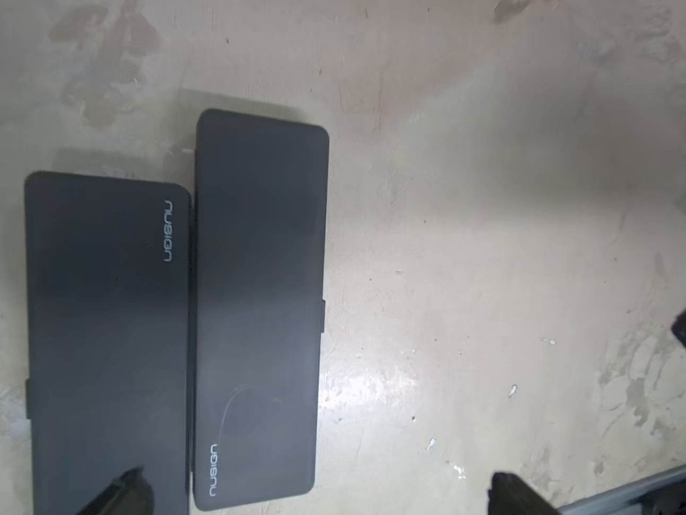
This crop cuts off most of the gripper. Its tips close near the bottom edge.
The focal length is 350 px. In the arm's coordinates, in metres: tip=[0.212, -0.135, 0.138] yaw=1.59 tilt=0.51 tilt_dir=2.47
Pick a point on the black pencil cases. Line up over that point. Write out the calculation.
Black pencil cases: pixel (107, 337)
Going straight down, the gripper lands at: (259, 374)
Gap right in the picture ≈ -0.072 m
Gap up in the picture ≈ 0.024 m
Picture right, in the arm's axes = (cos(yaw), sin(yaw)) = (cos(1.59), sin(1.59)) = (-0.019, 1.000)
Picture up, in the arm's axes = (-sin(yaw), cos(yaw)) = (-1.000, -0.019)
Move = gap right × picture right + gap up × picture up = -0.072 × (-0.019, 1.000) + 0.024 × (-1.000, -0.019) = (-0.023, -0.072) m
New position = tip + move = (0.212, -0.135) + (-0.023, -0.072) = (0.189, -0.207) m
Length of the move = √((-0.023)² + (-0.072)²) = 0.076 m
Lined up before the move (within 0.02 m)? 0.076 ≥ 0.02, so no
